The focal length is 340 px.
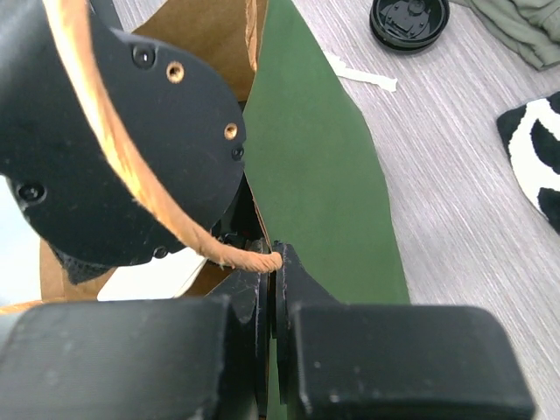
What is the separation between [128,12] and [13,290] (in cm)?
41.4

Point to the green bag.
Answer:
[324,175]

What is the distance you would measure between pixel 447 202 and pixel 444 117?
0.102 m

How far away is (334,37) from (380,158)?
0.175m

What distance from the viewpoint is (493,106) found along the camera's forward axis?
395 millimetres

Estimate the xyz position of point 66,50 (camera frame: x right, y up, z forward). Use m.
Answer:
(-0.038, 0.029, 0.061)

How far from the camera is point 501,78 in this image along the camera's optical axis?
1.313 ft

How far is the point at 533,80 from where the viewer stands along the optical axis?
1.293 ft

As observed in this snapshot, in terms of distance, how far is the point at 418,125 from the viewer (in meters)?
0.403

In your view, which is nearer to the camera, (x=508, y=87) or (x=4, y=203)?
(x=508, y=87)

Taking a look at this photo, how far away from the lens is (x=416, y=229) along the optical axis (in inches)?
14.96

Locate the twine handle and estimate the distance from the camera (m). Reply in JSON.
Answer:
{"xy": [131, 166], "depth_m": 0.075}

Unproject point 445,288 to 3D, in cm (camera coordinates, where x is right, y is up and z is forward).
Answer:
(17.6, -8.4, 36.4)

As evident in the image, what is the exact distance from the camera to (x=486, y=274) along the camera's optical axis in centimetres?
36.1

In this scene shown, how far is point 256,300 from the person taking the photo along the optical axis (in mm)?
82

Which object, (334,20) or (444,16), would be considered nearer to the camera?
(444,16)

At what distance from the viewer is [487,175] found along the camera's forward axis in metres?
0.381

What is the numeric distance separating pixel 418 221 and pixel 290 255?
29.9 centimetres

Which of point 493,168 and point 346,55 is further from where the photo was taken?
point 346,55
